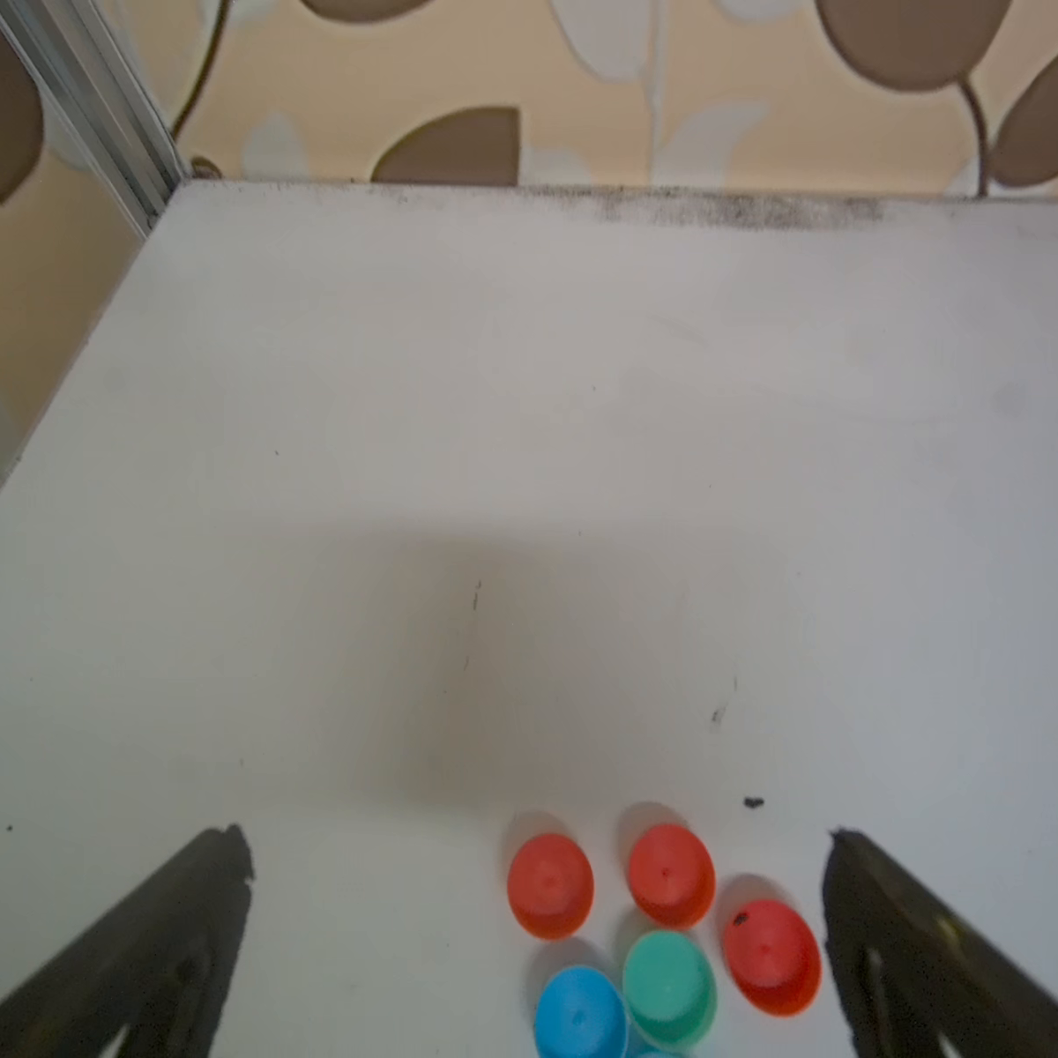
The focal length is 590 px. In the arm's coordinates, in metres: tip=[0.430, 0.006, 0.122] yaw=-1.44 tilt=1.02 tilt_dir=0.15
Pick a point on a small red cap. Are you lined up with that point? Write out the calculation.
Small red cap: at (672, 875)
Where the gripper would land, going straight down: (538, 884)
Error right in the image ~ 0.042 m
Error up in the image ~ 0.002 m
Image right, in the arm's axes = (cos(yaw), sin(yaw)) = (cos(-1.44), sin(-1.44)) = (0.130, -0.991)
Image up, in the arm's axes = (-sin(yaw), cos(yaw)) = (0.991, 0.130)
Move = error right * image right + error up * image up = 0.042 * (0.130, -0.991) + 0.002 * (0.991, 0.130) = (0.007, -0.041) m
New position = tip + move = (0.430, 0.006) + (0.007, -0.041) = (0.437, -0.035) m
Distance to move = sqrt(0.007**2 + (-0.041)**2) = 0.042 m
Lined up (within 0.02 m)? 0.042 >= 0.02, so no
